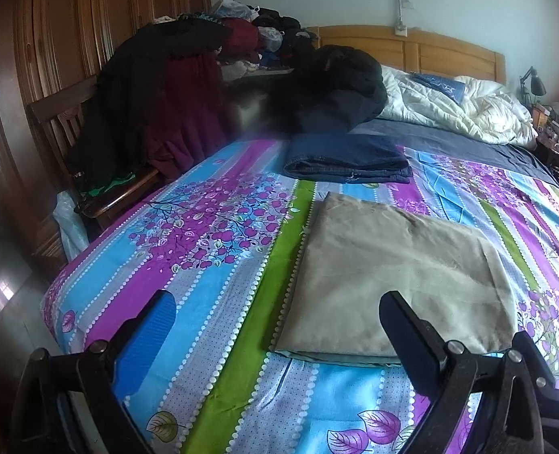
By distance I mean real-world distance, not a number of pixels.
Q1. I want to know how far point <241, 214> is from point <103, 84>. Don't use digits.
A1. Ninety-seven centimetres.

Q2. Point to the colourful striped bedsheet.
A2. <206, 278>

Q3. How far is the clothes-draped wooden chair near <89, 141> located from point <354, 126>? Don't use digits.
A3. One hundred fourteen centimetres.

